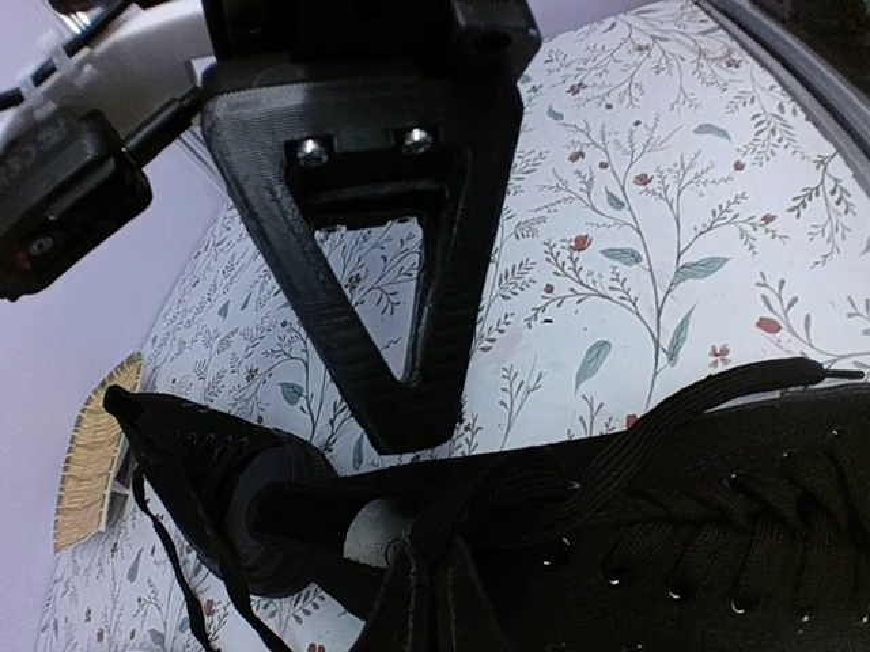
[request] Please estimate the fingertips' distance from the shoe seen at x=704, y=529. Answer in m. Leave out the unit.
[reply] 0.063
